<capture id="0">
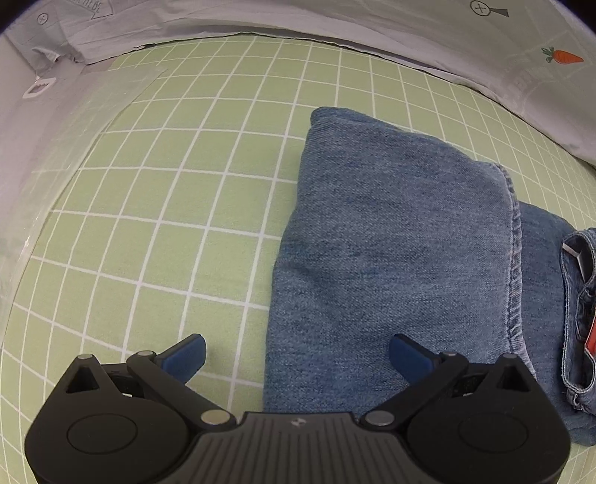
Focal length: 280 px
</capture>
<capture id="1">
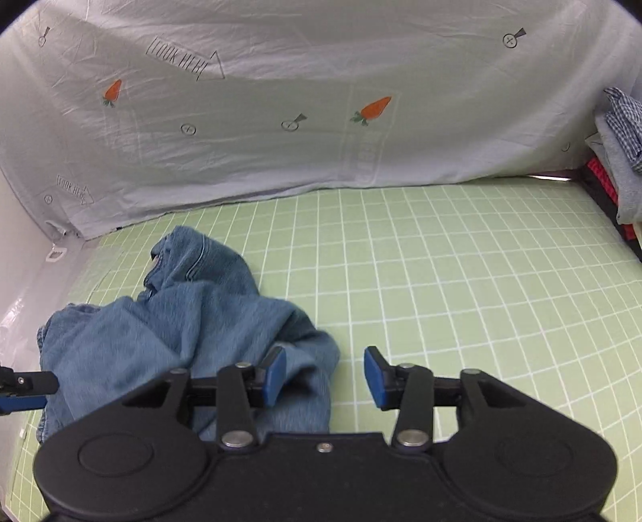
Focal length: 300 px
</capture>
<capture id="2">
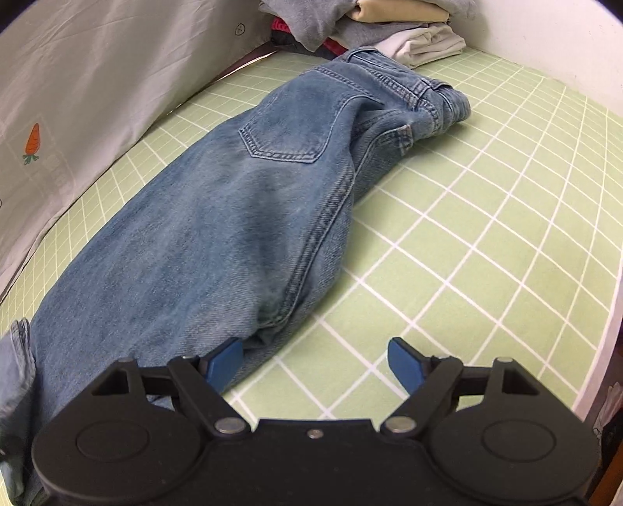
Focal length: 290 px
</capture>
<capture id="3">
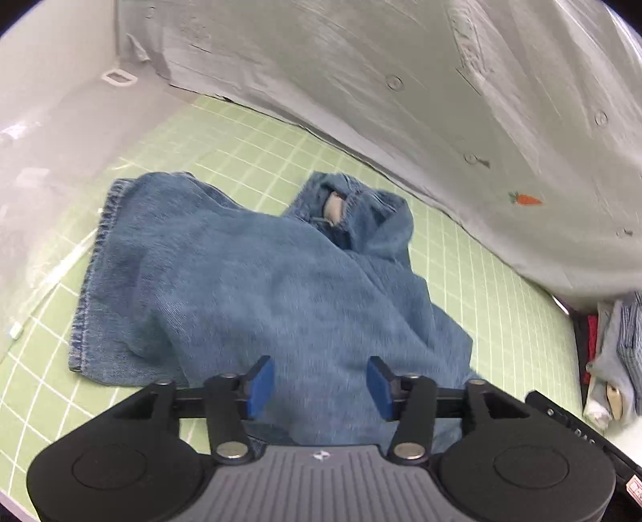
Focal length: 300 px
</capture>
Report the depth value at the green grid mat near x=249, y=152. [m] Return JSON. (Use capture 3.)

{"estimate_m": 0.398}

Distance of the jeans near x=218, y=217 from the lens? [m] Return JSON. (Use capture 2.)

{"estimate_m": 0.189}

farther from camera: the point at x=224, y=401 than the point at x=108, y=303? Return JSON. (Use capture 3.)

{"estimate": false}

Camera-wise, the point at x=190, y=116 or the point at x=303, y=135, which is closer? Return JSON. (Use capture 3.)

{"estimate": "point at x=190, y=116"}

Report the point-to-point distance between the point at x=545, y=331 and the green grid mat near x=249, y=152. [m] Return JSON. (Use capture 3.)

{"estimate_m": 0.702}

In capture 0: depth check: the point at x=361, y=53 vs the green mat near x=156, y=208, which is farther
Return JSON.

{"estimate": "point at x=361, y=53"}

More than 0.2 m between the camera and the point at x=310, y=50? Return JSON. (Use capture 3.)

{"estimate": true}

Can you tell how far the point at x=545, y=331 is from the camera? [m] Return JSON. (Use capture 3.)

{"estimate_m": 0.540}

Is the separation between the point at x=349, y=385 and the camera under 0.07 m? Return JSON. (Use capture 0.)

{"estimate": false}

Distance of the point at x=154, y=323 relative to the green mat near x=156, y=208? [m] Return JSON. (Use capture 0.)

{"estimate_m": 0.082}

